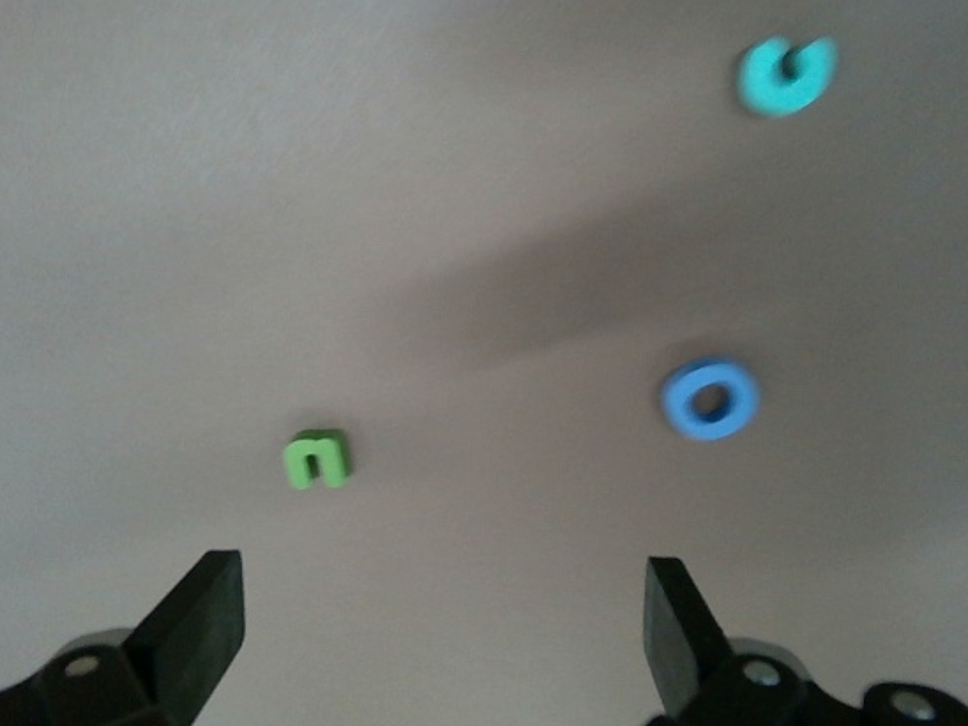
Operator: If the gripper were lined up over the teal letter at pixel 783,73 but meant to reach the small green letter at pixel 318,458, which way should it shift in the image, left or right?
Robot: left
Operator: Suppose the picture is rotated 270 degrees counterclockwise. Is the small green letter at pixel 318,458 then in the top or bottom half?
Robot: top
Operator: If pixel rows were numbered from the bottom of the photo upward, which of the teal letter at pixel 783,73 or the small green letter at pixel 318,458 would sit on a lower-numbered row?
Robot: the small green letter
